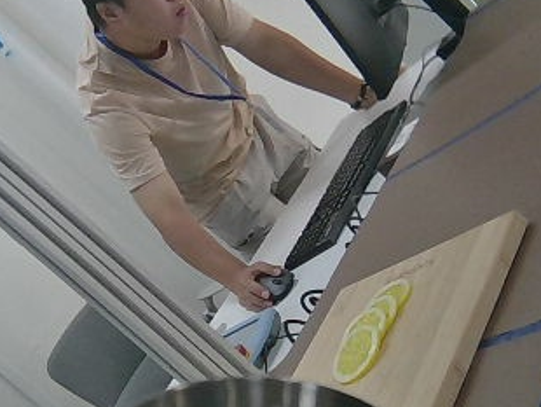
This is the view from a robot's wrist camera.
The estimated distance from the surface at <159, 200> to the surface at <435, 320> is 3.6 feet.
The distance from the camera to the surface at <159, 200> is 5.7 feet.
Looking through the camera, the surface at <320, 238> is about 5.0 feet away.
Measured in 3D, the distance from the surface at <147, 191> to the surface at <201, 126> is 0.8 feet.
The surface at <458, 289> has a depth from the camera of 2.4 feet.
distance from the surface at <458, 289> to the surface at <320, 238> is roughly 2.5 feet
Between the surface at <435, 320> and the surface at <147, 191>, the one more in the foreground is the surface at <435, 320>.
